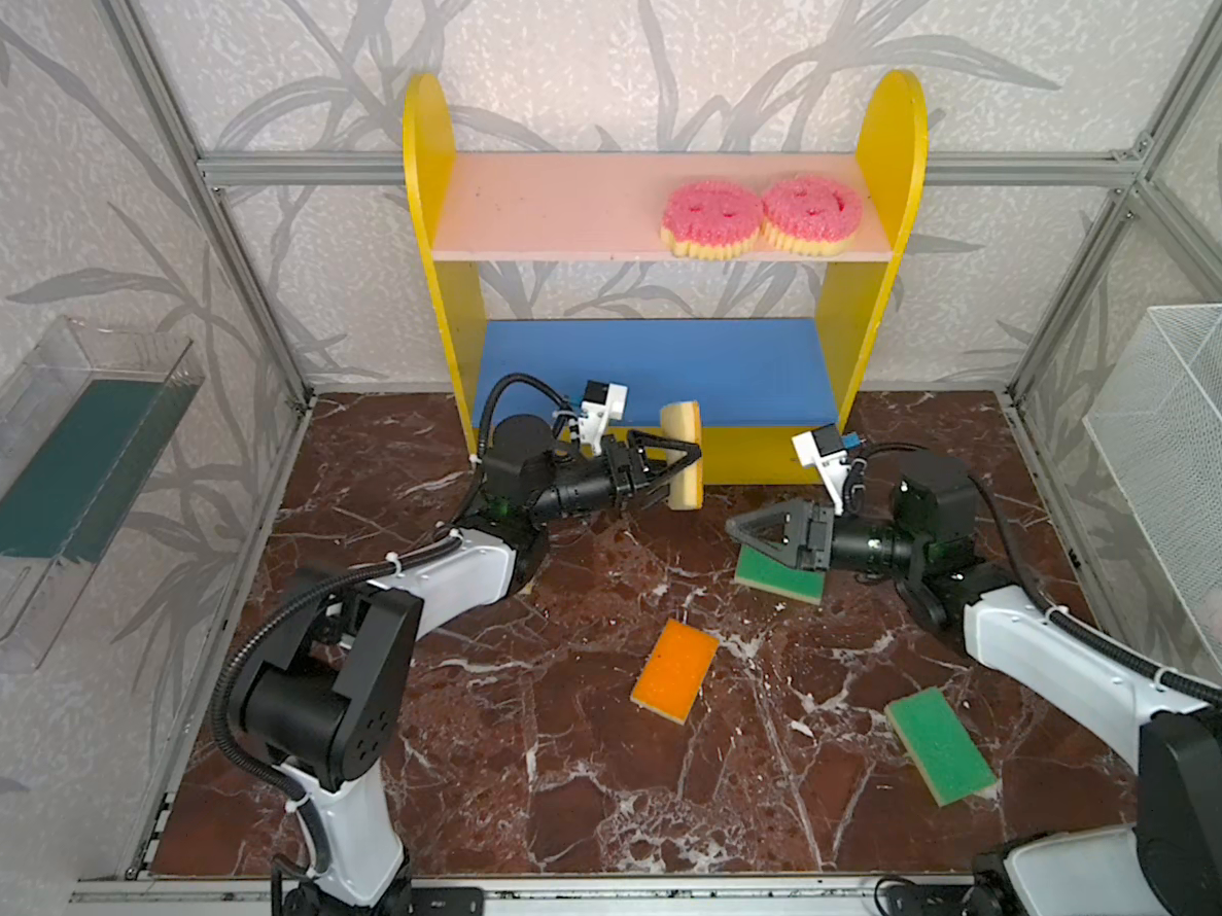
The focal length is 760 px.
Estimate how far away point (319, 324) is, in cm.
117.7
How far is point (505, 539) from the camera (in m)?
0.71
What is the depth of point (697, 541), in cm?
105.9
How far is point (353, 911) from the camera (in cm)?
63.2
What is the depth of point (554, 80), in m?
0.91
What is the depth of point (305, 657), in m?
0.53
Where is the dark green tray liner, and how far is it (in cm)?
(99, 458), 66.1 cm
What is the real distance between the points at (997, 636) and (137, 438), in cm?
75.8
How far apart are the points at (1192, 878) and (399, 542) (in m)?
0.90
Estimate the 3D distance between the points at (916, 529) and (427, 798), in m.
0.59
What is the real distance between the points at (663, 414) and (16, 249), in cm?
64.5
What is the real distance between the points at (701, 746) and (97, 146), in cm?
94.0
